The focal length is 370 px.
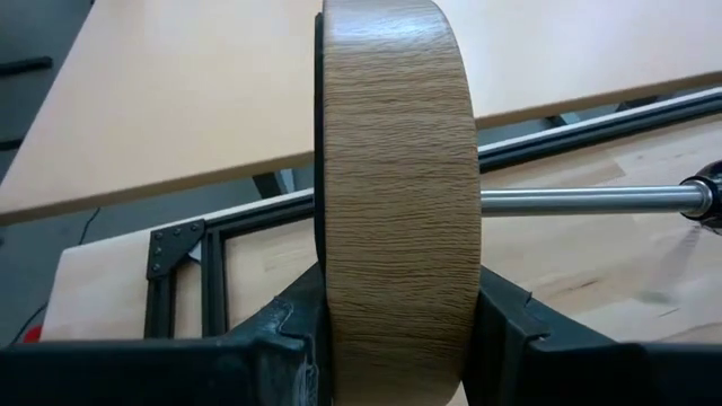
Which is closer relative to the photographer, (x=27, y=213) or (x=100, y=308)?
(x=100, y=308)

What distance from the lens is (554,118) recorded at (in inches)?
21.55

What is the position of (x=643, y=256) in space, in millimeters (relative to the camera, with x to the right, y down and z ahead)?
(292, 53, 377)

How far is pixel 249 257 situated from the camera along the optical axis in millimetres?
408

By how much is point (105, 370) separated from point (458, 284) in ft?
0.216

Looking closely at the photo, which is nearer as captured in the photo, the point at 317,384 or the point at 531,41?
the point at 317,384

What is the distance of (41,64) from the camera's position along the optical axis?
2.222 metres

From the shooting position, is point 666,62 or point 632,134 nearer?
point 632,134

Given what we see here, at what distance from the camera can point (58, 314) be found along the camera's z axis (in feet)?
1.254

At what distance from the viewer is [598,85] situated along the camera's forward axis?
556 millimetres

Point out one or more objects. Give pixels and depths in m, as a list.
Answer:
- wooden disc [397,193]: 0.082 m

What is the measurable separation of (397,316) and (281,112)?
540mm

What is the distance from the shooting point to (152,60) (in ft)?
2.275

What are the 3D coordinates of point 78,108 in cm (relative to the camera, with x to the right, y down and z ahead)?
(-49.3, -16.8, 62.5)

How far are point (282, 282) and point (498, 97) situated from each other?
41.8 cm

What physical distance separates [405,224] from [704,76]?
729mm

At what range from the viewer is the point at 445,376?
3.44 inches

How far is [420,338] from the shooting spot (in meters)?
0.083
